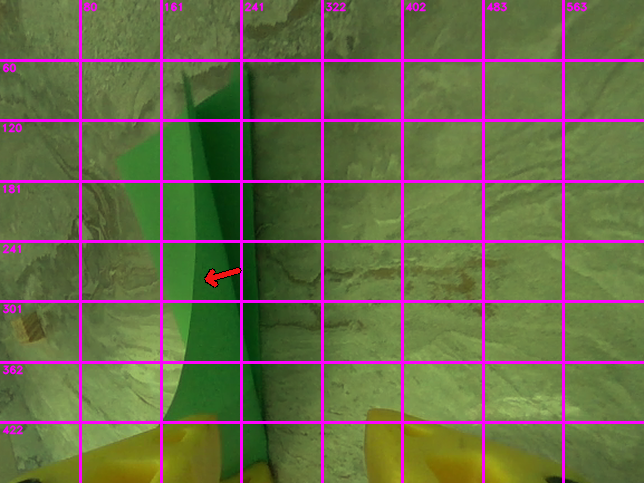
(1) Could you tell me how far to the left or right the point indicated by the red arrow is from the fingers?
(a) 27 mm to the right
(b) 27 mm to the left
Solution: (b) 27 mm to the left
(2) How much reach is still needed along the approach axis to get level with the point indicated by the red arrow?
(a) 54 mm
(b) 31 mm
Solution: (a) 54 mm
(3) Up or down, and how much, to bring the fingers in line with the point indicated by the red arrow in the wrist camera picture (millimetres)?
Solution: 10 mm up
